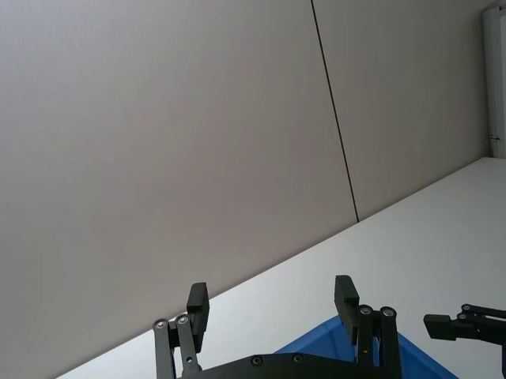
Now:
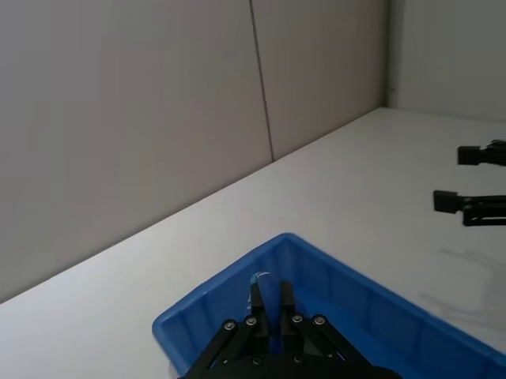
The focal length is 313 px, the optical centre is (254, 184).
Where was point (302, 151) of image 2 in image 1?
[390, 210]
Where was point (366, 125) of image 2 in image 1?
[466, 179]
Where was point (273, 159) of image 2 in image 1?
[358, 220]
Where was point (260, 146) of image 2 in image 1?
[344, 207]
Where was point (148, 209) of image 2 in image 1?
[237, 268]
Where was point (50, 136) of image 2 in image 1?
[161, 208]
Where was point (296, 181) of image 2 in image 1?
[382, 245]
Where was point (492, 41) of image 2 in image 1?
out of view
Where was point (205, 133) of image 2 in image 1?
[288, 198]
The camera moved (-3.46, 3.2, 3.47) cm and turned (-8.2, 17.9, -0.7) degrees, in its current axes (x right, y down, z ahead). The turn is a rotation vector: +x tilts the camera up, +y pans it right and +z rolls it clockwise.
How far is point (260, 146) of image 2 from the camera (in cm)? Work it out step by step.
Match in image 1: (344, 207)
Lens distortion: small
With the camera's turn undone = (344, 207) rotated by (8.2, -17.9, 0.7) degrees = (244, 162)
Disparity in x = 244 - 260 = -16 px
Pixels from centre = 244 - 254 = -10 px
Depth = (focal length * move right - pixels from centre * move ahead) / disparity = (313 * (-3.46) - (-10) * 3.47) / (-16) = (-1082.98 - (-34.7)) / (-16) = -1048.28 / (-16) = 65.5 cm
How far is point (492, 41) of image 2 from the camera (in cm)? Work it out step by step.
Match in image 1: out of view, so can't triangulate
Depth by eye ~ 64.8 cm
